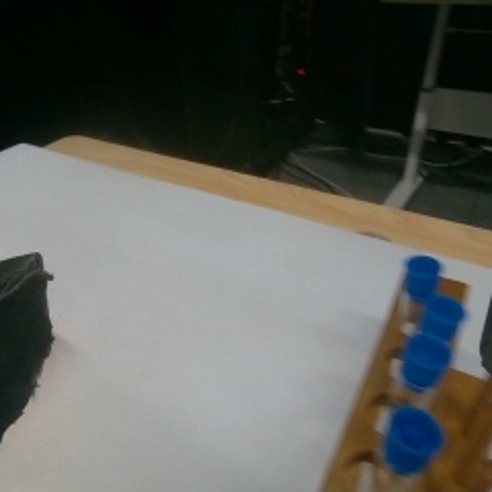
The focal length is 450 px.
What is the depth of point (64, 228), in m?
0.489
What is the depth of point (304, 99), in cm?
207.9
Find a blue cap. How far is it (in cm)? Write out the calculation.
Position in the image: (413, 439)
Opposite edges: (386, 462), (431, 417)
Size in pixels = √((431 − 386)² + (462 − 417)²) = 64 px
Real size ≈ 2.0 cm
Depth = focal length × real size ÷ size in pixels = 450 × 2.0 ÷ 64 = 14.1 cm
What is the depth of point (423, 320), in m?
0.183
